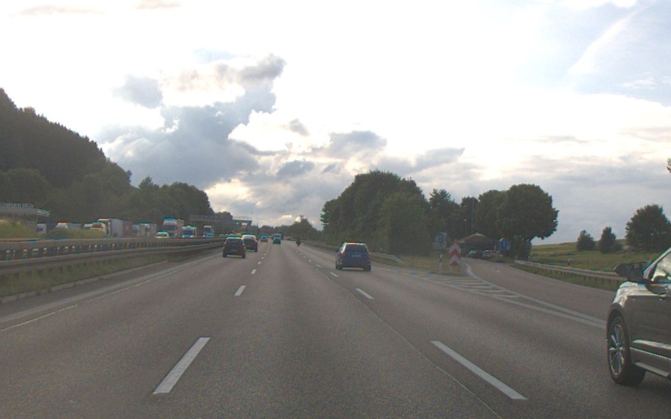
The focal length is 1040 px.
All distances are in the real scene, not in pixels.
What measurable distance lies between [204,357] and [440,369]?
3128 mm

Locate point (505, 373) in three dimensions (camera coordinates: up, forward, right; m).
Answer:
(-1.84, 12.18, 1.99)

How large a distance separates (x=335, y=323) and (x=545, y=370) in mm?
6871

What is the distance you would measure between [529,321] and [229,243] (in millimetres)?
56244

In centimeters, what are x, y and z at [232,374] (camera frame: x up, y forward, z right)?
(-177, 1158, -116)

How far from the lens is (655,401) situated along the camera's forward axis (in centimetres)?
1028

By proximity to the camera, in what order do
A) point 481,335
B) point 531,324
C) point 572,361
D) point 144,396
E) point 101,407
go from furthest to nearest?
point 531,324, point 481,335, point 572,361, point 144,396, point 101,407

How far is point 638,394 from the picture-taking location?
10754mm

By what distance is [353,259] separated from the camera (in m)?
53.5

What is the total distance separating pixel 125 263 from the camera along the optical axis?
141 feet

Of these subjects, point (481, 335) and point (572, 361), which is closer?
point (572, 361)

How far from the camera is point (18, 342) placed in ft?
48.5

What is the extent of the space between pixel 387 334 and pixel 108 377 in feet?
21.5

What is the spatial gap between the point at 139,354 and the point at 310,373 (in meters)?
2.81

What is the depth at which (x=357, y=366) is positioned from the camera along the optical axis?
12663 millimetres

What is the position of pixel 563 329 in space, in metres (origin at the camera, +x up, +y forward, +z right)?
(-2.09, 18.99, 4.16)

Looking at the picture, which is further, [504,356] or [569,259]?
[569,259]

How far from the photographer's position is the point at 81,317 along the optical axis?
751 inches

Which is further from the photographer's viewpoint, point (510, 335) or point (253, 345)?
point (510, 335)

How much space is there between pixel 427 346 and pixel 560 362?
90.5 inches

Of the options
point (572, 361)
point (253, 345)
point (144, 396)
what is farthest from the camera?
point (253, 345)

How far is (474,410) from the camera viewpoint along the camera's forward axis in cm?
958

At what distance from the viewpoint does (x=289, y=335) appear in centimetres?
1658
